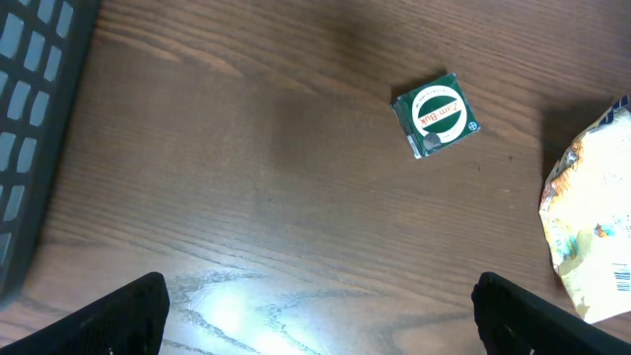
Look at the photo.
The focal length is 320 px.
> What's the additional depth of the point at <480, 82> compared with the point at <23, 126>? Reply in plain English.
Taking the point at <23, 126> as the reference, the point at <480, 82> is farther away by 10.7 centimeters.
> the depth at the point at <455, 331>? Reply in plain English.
The estimated depth of the point at <455, 331> from the camera is 31.9 centimeters.
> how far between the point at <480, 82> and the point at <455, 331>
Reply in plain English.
The real-world distance between the point at <480, 82> and the point at <455, 331> is approximately 26.0 centimeters.
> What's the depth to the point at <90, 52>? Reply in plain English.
From the lens, the point at <90, 52> is about 29.7 centimeters away.
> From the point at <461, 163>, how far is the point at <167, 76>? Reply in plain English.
As the crow flies, the point at <461, 163> to the point at <167, 76> is 30.5 centimeters.
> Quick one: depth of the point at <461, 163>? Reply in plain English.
The depth of the point at <461, 163> is 33.1 centimeters.
